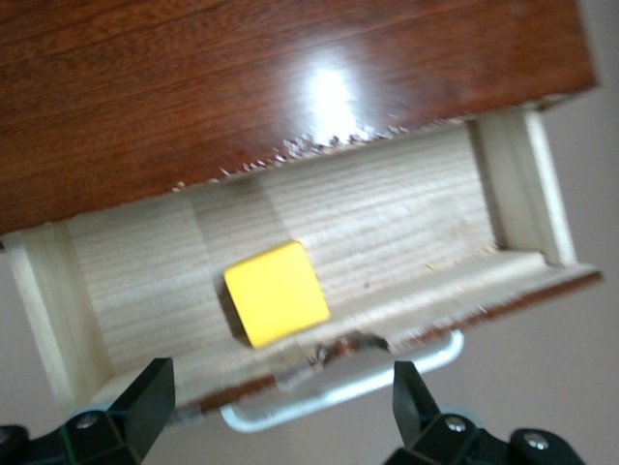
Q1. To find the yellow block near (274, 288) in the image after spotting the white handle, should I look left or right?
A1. Left

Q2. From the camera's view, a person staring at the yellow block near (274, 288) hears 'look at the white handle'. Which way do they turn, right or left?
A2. Right

